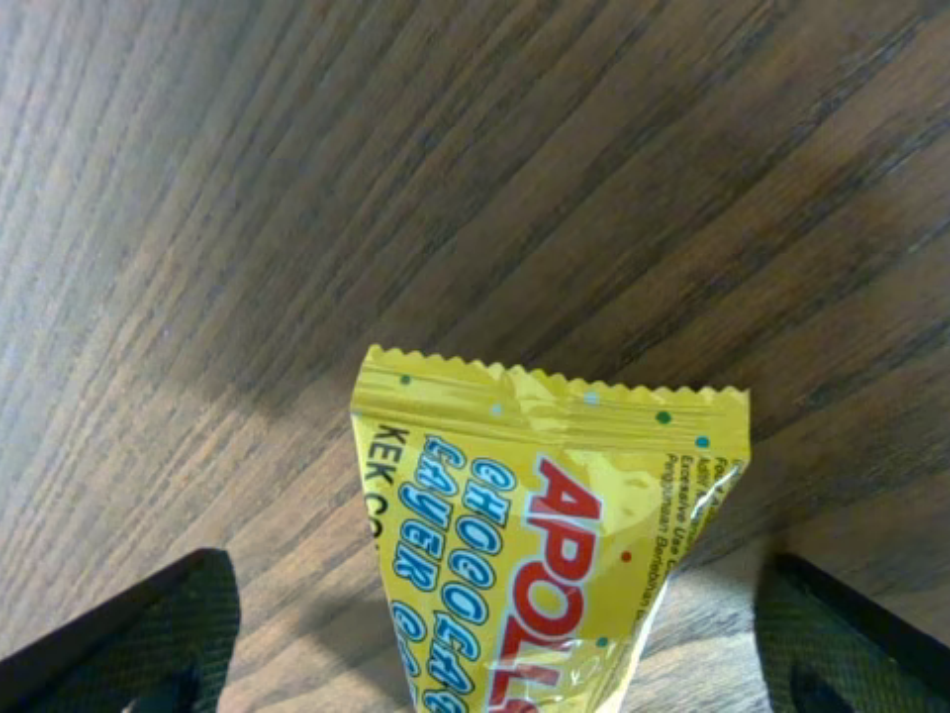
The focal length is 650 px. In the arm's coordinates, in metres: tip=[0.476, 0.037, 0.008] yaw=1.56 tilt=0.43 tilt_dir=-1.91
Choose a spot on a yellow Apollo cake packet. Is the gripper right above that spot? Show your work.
Yellow Apollo cake packet: pixel (549, 478)
Spot straight below the gripper: (486, 585)
Offset right in the image ≈ 0.012 m
Offset up in the image ≈ 0.023 m
Image right, in the arm's axes = (cos(yaw), sin(yaw)) = (cos(1.56), sin(1.56)) = (0.011, 1.000)
Image up, in the arm's axes = (-sin(yaw), cos(yaw)) = (-1.000, 0.011)
Move = offset right × image right + offset up × image up = 0.012 × (0.011, 1.000) + 0.023 × (-1.000, 0.011) = (-0.023, 0.012) m
New position = tip + move = (0.476, 0.037) + (-0.023, 0.012) = (0.453, 0.049) m
Distance to move = √((-0.023)² + 0.012²) = 0.026 m
Lined up (within 0.02 m)? 0.026 ≥ 0.02, so no
